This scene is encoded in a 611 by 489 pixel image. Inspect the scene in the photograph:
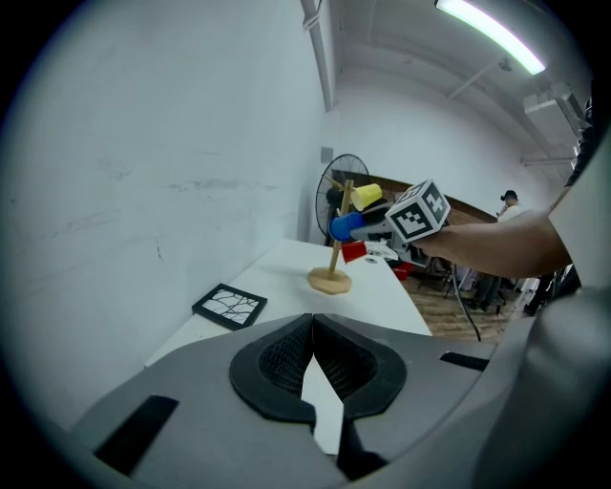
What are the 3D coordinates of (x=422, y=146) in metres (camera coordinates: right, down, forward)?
(1.599, -1.384, 1.509)

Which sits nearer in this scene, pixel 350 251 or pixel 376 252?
pixel 350 251

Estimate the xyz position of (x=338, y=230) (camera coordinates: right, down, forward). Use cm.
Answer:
(7.6, -3.5, 37.6)

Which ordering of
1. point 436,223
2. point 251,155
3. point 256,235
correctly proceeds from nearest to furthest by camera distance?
point 436,223
point 251,155
point 256,235

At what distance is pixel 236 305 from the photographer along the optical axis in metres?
0.32

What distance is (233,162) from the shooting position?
33.4 cm

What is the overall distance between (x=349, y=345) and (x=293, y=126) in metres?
0.91

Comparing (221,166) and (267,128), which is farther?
(267,128)

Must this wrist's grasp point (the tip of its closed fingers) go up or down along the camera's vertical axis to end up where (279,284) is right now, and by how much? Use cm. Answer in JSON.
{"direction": "down", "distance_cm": 7.6}

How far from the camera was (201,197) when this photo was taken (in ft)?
0.87

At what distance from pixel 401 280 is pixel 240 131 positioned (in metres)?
2.61

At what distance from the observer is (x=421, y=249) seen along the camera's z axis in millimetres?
246

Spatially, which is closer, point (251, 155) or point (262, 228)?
point (251, 155)

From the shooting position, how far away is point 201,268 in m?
0.30

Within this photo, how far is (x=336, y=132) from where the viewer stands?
157.7cm

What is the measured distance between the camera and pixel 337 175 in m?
1.17

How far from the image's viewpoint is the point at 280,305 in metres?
0.36

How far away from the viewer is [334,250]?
471 millimetres

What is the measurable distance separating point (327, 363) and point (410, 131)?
101.30 inches

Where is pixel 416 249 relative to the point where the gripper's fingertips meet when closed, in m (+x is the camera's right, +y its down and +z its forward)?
(0.204, -0.042, 0.139)

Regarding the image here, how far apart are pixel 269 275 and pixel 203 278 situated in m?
0.22

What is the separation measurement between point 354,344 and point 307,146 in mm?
1263

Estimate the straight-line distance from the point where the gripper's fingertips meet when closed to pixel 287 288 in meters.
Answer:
0.34

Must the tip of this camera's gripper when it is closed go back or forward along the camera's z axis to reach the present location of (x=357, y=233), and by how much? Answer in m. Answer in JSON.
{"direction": "forward", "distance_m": 0.204}

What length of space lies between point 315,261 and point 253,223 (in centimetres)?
30.9

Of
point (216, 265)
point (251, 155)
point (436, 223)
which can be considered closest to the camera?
point (436, 223)

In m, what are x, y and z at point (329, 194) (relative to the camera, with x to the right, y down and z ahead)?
(0.195, -0.480, 1.350)
